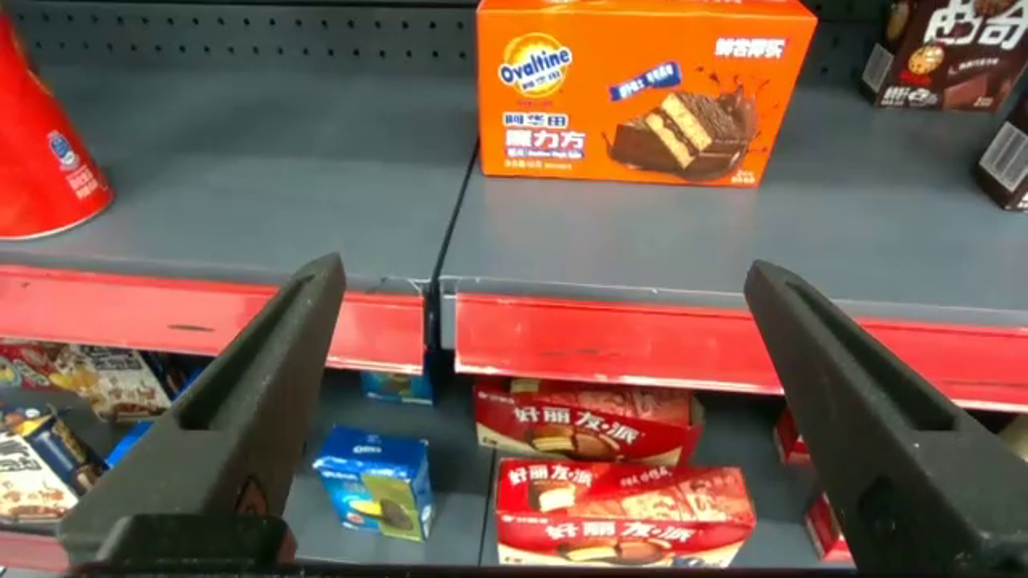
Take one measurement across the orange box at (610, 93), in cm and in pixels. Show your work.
Real span: about 16.4 cm
Opposite edges: (479, 93), (791, 93)
Span in the image = 791 - 479 = 312 px
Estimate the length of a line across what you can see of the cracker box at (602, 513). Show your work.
Real span: about 22.4 cm
Opposite edges: (496, 511), (754, 517)
Span in the image = sqrt((754 - 496)^2 + (517 - 511)^2) = 258 px
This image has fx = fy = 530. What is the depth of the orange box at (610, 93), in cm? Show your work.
Distance from the camera = focal length * real span / span in the image = 530 * 16.4 / 312 = 27.9 cm
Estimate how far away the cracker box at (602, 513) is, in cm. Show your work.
Distance from the camera = focal length * real span / span in the image = 530 * 22.4 / 258 = 46.0 cm
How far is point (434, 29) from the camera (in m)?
0.436
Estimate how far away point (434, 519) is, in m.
0.534
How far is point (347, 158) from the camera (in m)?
0.352
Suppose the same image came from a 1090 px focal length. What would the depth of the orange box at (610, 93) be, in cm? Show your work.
Distance from the camera = focal length * real span / span in the image = 1090 * 16.4 / 312 = 57.3 cm
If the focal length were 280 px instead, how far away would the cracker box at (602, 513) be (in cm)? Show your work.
Distance from the camera = focal length * real span / span in the image = 280 * 22.4 / 258 = 24.3 cm
